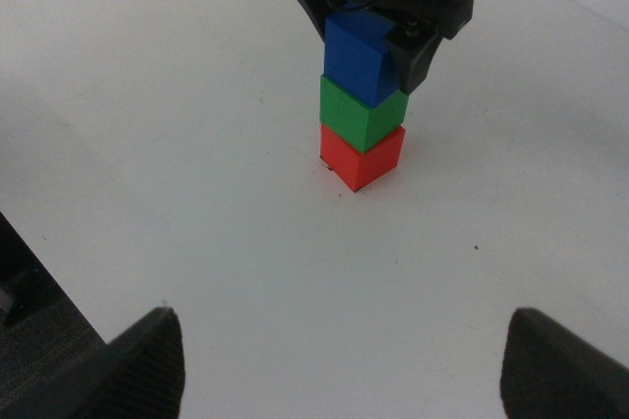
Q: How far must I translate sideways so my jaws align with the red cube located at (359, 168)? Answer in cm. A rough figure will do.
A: 3 cm right
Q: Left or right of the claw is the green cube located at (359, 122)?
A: Right
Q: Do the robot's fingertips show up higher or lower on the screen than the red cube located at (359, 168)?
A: Lower
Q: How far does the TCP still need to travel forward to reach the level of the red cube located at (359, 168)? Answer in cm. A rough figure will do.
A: Approx. 32 cm
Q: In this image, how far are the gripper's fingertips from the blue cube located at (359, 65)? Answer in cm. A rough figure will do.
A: Approx. 27 cm
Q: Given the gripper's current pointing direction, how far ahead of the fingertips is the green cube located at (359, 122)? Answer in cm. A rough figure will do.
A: Approx. 29 cm
